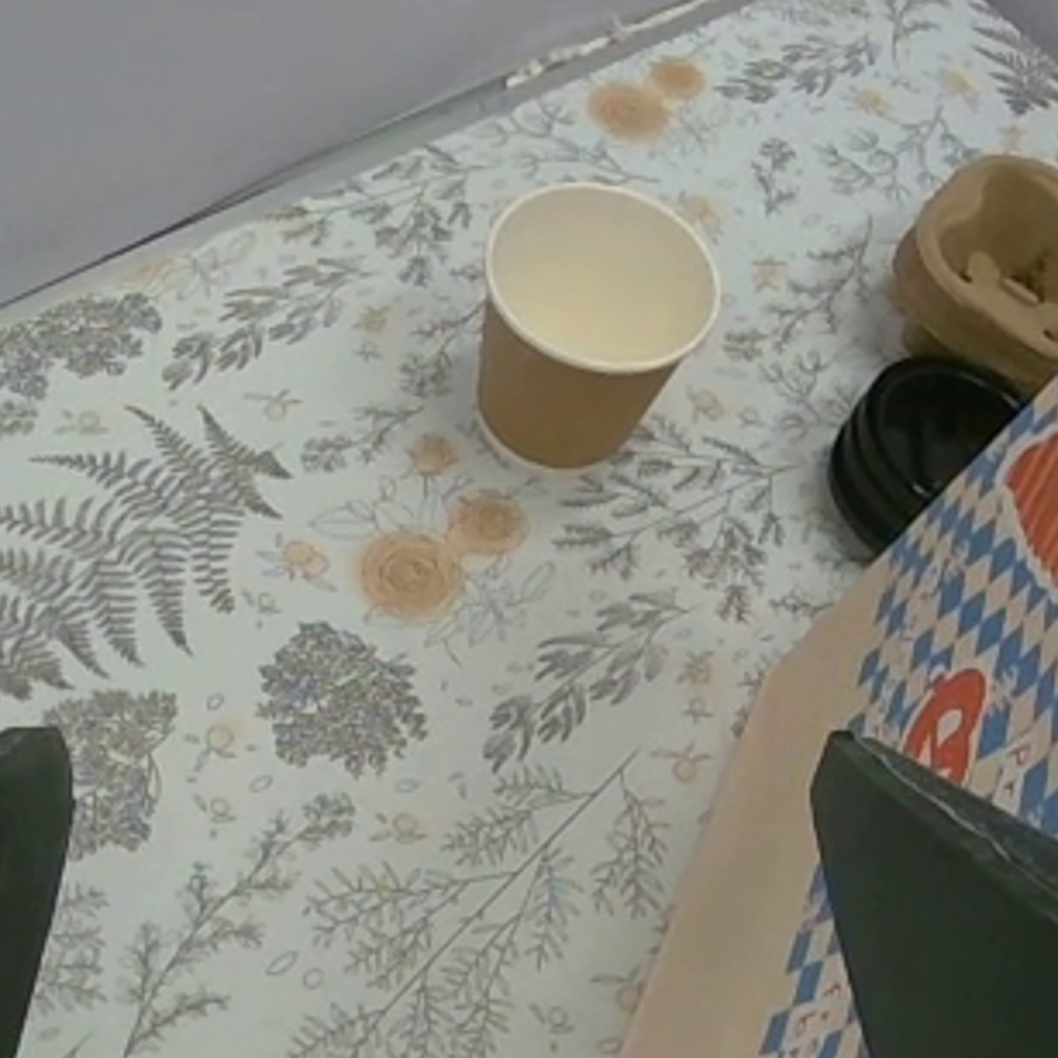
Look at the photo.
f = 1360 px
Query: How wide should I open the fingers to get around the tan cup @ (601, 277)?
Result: 8.2 centimeters
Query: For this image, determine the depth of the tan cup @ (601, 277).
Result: 53.1 centimeters
